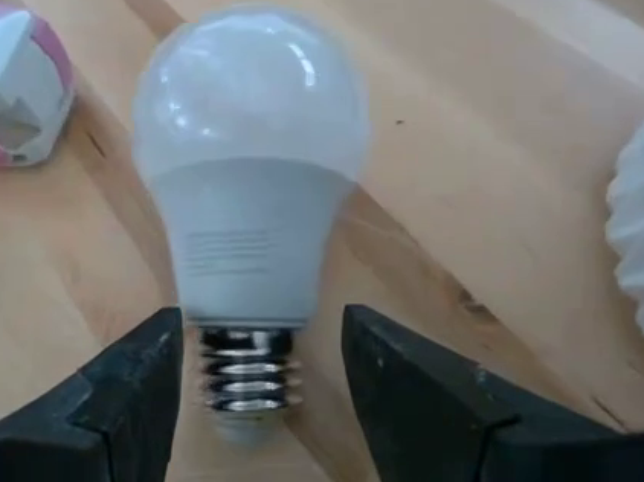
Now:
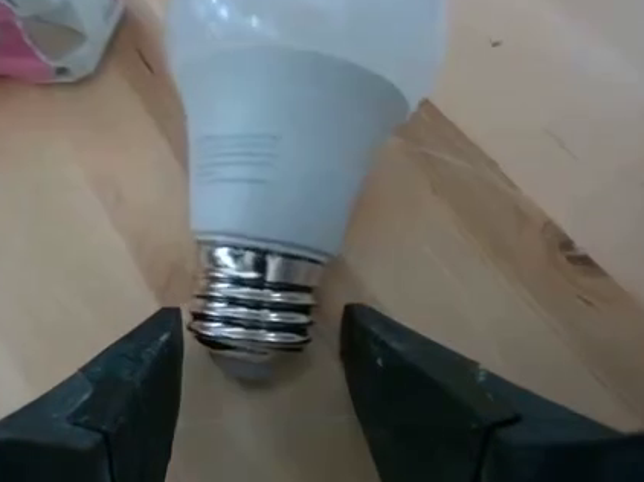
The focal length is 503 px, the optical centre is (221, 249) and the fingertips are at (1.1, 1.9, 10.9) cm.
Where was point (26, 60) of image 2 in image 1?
out of view
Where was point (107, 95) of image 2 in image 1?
[61, 175]
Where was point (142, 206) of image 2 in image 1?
[101, 280]
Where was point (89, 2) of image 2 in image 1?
[42, 100]
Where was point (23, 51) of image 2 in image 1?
out of view
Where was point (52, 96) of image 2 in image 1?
[9, 178]
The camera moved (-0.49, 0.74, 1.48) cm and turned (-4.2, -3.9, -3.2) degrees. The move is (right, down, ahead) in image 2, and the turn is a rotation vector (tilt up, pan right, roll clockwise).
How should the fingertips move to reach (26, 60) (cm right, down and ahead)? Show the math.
Same point in image 1: out of view, so can't triangulate
Depth: about 13.8 cm
Right of the camera = (x - centre x) * depth / focal length = (26 - 221) * 13.8 / 503 = -5.3 cm
Down from the camera = (y - centre y) * depth / focal length = (60 - 249) * 13.8 / 503 = -5.2 cm
From the fingertips = (right, down, depth) - fingertips = (-5.3, -5.2, 13.8) - (1.1, 1.9, 10.9) = (-6.4, -7.1, 2.9) cm
Would closing now pinch that exact spot? no
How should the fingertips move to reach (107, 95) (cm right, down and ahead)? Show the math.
Same point in image 1: (61, 175)
Lens distortion: small
With the camera's turn undone = (61, 175) rotated by (4.2, 3.9, 3.2) degrees = (101, 131)
Shift in y = 131 - 95 = 36 px
Pixels from centre = 131 - 249 = -118 px
Depth = (focal length * move down - pixels from centre * move ahead) / shift = (503 * 0.74 - (-118) * 1.48) / 36 = (372.22 - (-174.64)) / 36 = 546.86 / 36 = 15.2 cm
Right of the camera = (x - centre x) * depth / focal length = (107 - 221) * 15.2 / 503 = -3.4 cm
Down from the camera = (y - centre y) * depth / focal length = (95 - 249) * 15.2 / 503 = -4.7 cm
From the fingertips = (right, down, depth) - fingertips = (-3.4, -4.7, 15.2) - (1.1, 1.9, 10.9) = (-4.5, -6.6, 4.3) cm
Would closing now pinch that exact spot? no
